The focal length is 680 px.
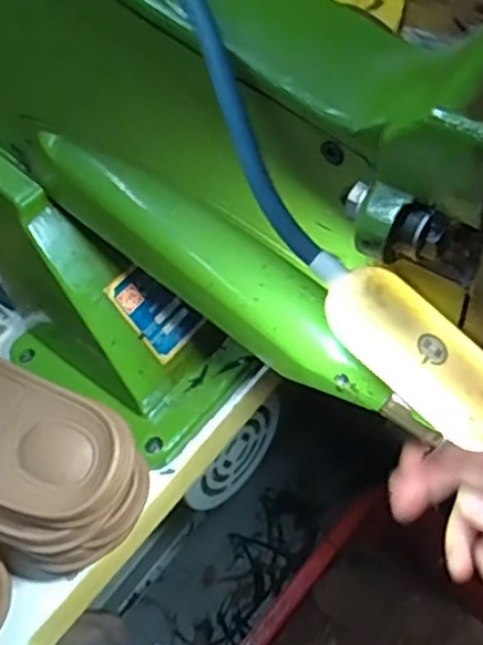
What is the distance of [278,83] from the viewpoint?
0.243m

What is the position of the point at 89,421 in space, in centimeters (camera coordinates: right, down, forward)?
(-9.4, 6.2, 42.8)

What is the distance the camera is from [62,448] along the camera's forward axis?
0.429 metres

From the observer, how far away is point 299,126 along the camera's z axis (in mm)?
247

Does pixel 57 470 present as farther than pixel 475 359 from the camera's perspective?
Yes

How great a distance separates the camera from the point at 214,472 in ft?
2.267

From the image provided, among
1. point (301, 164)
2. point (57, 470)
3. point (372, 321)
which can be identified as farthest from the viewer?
point (57, 470)

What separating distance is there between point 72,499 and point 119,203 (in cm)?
17.7

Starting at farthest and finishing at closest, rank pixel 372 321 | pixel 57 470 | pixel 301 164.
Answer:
1. pixel 57 470
2. pixel 301 164
3. pixel 372 321

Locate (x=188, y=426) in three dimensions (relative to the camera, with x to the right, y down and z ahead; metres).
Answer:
(-0.041, 0.082, 0.535)

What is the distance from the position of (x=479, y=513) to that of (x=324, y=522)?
1.021 m

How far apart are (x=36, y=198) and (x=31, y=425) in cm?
14.6

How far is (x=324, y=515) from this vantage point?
135.6cm

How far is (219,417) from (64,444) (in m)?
0.146

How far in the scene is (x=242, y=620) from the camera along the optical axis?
1.211 metres

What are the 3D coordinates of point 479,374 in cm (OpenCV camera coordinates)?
(8.3, 1.8, 23.6)

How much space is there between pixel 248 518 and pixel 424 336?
1.135 meters

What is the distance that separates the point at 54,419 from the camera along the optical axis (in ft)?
1.430

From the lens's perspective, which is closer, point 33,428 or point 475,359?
point 475,359

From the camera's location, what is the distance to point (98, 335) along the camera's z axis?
0.493 m

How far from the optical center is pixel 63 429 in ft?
1.419

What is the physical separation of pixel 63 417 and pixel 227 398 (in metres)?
0.150
